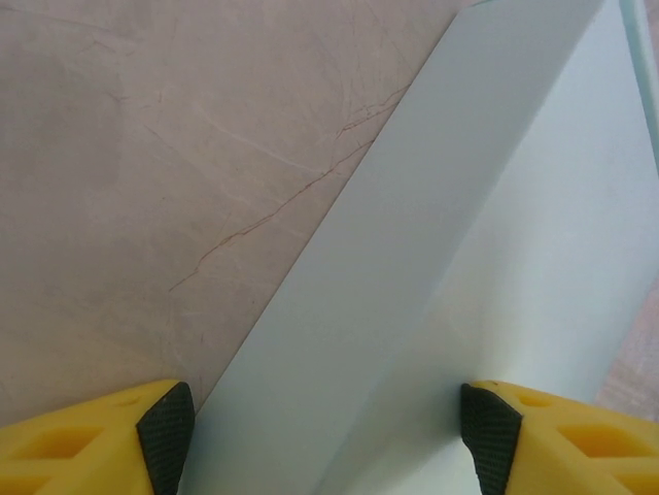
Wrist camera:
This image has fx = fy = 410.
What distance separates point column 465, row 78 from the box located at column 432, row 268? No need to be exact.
51 mm.
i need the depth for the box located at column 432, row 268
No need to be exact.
76 mm.
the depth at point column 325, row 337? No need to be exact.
82 mm.
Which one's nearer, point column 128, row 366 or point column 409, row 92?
Point column 128, row 366.
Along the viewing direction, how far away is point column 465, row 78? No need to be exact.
96 mm.
